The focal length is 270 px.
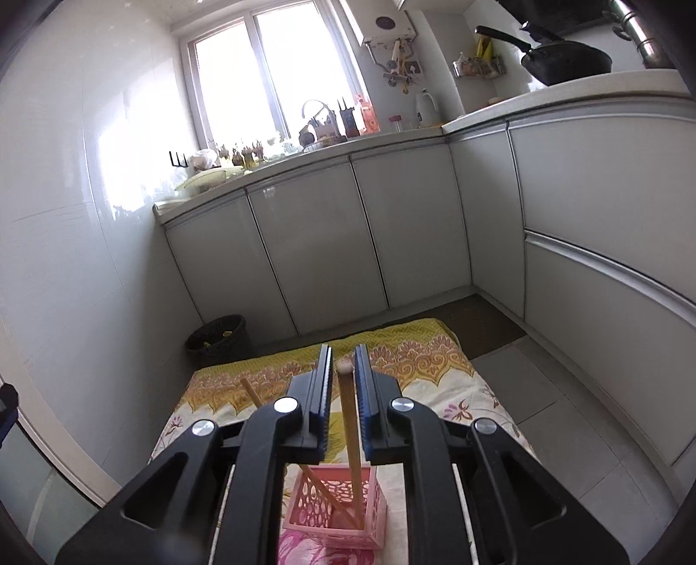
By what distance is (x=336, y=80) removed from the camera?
4.274 ft

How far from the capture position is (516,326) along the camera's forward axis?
880mm

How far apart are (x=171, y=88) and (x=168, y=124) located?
347mm

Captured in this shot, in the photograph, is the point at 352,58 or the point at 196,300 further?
the point at 352,58

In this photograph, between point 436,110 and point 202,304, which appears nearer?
point 202,304

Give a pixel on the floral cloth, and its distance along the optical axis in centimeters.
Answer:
(435,369), 42.3 centimeters

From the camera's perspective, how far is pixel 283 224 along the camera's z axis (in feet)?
3.156

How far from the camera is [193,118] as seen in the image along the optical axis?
51.12 inches

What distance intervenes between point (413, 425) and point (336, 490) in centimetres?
22.4

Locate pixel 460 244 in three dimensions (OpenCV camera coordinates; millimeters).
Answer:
(496, -187, 1048)

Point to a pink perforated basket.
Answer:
(334, 507)

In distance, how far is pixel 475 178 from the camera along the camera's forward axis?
81.3cm

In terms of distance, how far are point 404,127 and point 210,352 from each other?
144.6 cm

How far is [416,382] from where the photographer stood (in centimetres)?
41.5

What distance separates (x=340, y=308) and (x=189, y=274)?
0.658 metres

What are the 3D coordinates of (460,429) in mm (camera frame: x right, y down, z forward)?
(38, 46, 73)

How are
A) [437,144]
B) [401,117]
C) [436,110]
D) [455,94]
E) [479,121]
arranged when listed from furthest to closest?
[401,117], [436,110], [455,94], [437,144], [479,121]

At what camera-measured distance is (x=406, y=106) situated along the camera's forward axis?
125.6cm

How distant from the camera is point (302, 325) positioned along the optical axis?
43.92 inches
